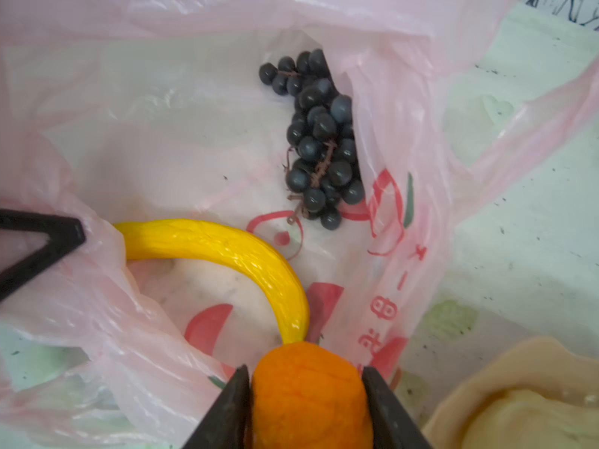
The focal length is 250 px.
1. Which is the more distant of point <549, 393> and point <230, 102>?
Farther: point <230, 102>
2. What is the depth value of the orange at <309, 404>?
Around 0.070 m.
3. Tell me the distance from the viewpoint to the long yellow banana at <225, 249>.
0.190 m or so.
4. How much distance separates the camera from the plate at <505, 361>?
About 0.132 m from the camera.
